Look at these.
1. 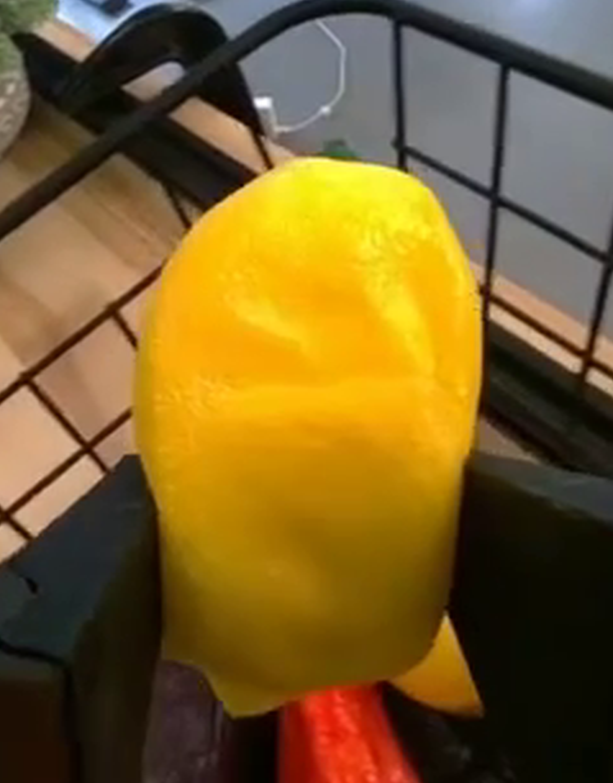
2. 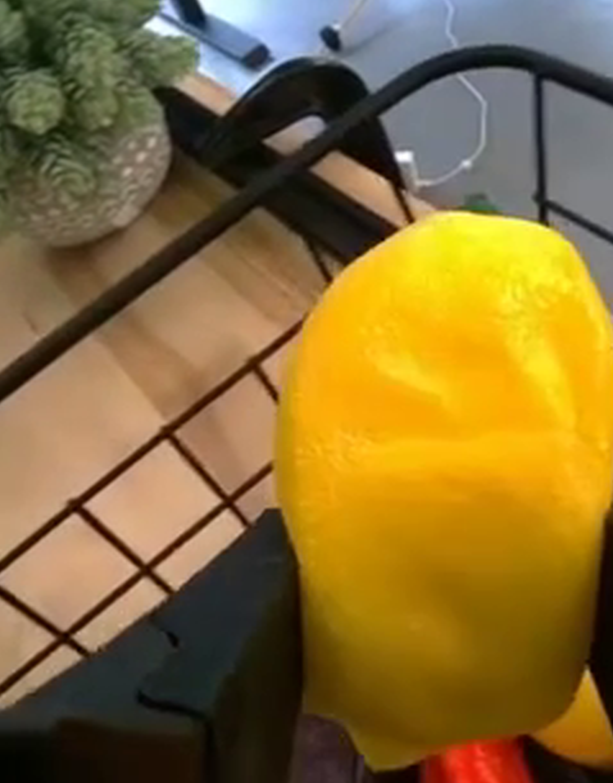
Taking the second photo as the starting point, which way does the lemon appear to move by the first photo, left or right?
left
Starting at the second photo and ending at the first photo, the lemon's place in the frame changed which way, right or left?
left
